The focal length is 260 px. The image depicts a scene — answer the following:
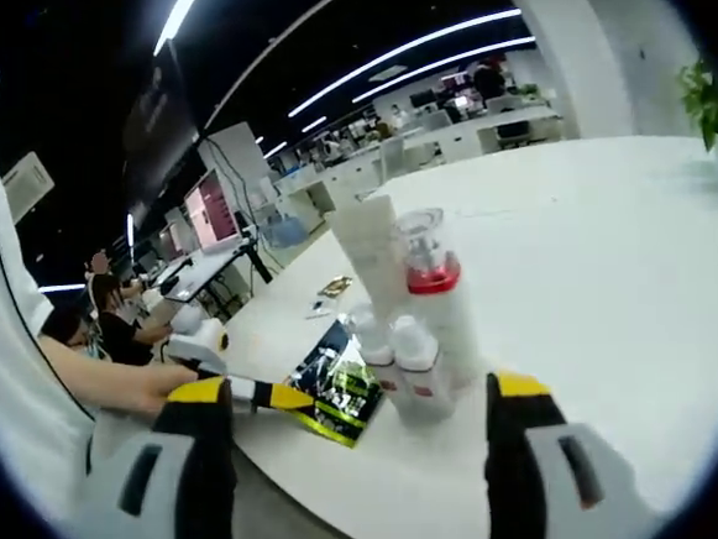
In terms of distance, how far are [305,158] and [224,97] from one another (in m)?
2.455

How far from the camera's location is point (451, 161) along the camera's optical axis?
2104mm

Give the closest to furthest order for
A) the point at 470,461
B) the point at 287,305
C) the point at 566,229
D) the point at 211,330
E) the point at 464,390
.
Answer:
the point at 470,461, the point at 464,390, the point at 211,330, the point at 566,229, the point at 287,305

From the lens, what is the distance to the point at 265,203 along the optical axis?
12.985 feet

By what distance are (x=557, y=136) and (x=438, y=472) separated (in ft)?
11.939

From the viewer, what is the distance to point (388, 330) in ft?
0.575

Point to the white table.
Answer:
(608, 252)

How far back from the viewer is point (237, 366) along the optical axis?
16.41 inches

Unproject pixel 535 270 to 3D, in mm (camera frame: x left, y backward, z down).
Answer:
(-240, -294, 2)

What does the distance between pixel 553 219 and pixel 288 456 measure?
0.528 metres

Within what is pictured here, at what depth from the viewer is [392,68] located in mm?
4238

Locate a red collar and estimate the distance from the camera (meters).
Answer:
(431, 277), 0.175 meters

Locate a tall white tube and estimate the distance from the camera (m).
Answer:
(367, 249), 0.205 m

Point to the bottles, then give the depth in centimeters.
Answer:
(419, 361), 16.5 centimeters

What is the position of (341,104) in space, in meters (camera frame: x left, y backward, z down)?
(0.376, -4.830, -3.596)

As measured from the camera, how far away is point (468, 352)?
201 millimetres

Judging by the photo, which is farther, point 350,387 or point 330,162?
point 330,162

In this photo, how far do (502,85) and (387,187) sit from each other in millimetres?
3439

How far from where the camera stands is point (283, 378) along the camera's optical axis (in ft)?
1.119

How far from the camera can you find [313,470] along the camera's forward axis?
7.81 inches
